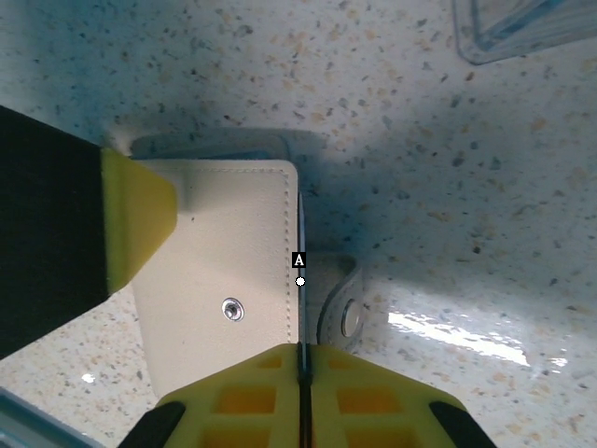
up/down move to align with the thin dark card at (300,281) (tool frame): Up by 0.9 cm
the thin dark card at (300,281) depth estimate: 11.1 cm
